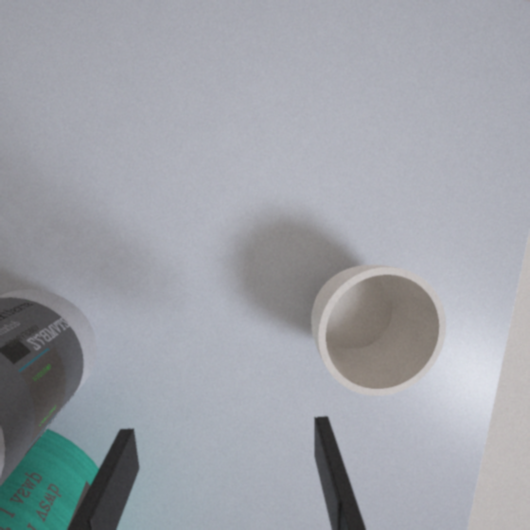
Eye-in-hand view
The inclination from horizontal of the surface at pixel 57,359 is 90 deg.
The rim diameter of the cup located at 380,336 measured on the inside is 4.3 centimetres.
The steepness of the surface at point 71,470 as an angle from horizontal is 86 deg.
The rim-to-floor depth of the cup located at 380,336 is 2.7 centimetres.
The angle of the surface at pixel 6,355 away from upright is 0 deg.
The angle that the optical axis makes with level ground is 80 deg.
